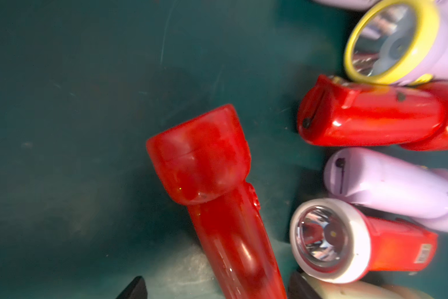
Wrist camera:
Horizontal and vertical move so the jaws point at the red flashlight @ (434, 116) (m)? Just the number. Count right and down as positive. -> 0.137, -0.058
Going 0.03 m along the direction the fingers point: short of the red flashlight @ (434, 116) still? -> yes
